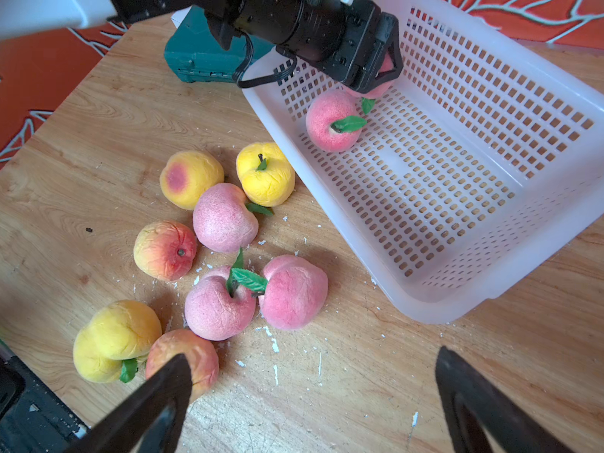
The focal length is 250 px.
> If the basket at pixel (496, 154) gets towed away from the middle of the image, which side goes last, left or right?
Left.
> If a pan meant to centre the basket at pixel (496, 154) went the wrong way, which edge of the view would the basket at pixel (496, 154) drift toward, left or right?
Right.
